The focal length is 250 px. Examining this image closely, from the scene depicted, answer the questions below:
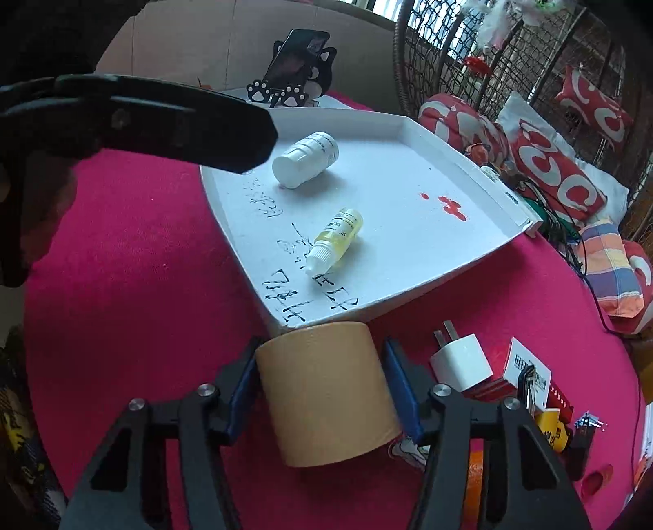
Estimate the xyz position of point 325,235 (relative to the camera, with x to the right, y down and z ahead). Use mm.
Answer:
(1, -25, 158)

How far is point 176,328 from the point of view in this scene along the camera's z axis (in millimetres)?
123

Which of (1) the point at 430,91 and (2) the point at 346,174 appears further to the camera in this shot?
(1) the point at 430,91

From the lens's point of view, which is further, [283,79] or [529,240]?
[283,79]

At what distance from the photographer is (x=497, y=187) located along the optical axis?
9.72 inches

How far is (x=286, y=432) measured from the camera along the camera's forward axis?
78 millimetres

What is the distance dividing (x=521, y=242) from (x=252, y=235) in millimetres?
325

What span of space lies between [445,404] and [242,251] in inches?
5.73

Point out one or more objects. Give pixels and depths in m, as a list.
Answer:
- small yellow dropper bottle [337, 239]: 0.157 m
- white charger plug [461, 363]: 0.115 m
- tan tape roll [327, 391]: 0.079 m
- white bottle [306, 159]: 0.194 m

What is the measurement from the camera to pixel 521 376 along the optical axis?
10.0 centimetres

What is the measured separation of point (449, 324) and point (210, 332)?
0.139m

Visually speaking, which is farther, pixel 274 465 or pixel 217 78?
pixel 217 78

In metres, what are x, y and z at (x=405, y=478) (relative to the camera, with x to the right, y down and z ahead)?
(0.042, 0.106, 0.094)

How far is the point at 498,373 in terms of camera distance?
110 millimetres

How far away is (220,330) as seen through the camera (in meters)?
0.129

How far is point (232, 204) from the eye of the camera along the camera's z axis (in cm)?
18.8

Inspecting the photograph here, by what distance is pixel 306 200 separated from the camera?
0.673 ft

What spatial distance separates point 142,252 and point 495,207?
14.57 inches
